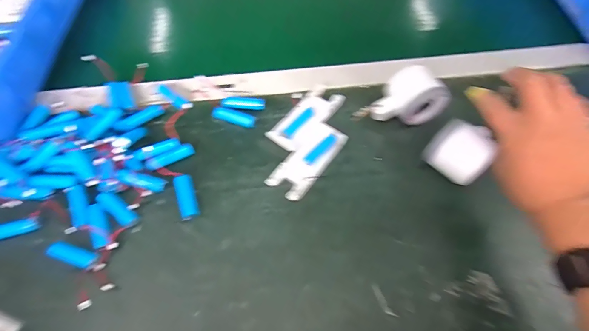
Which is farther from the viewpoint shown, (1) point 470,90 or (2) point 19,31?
(2) point 19,31

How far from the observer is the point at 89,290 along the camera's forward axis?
30.8cm

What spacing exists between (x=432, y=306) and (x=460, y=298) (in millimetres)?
29

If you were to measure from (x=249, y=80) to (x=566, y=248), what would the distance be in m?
0.383

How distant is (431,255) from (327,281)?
11.4 cm

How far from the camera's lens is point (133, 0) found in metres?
0.541

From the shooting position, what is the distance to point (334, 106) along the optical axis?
0.413 metres

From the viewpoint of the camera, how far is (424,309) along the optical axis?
1.000 feet

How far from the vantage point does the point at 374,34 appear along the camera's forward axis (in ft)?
2.911

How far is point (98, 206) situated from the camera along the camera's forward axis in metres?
0.342

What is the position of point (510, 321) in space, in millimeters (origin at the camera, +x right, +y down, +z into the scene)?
(203, 147, 296)

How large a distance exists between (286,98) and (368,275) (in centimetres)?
24.1

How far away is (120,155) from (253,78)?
7.81 inches

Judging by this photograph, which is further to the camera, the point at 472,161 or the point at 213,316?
the point at 472,161

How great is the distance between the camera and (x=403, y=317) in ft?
0.986

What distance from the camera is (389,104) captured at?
0.391 metres

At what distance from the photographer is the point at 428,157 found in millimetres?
357

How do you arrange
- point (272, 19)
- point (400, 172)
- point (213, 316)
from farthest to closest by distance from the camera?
point (272, 19)
point (400, 172)
point (213, 316)

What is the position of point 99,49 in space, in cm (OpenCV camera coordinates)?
(-32.6, -19.4, 52.7)

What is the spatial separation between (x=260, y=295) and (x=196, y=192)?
133 mm

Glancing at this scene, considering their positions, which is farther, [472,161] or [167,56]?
[167,56]

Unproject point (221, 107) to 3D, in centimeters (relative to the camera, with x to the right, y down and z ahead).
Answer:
(-9.4, -7.5, 40.4)

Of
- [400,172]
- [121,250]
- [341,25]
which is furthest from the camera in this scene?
[341,25]
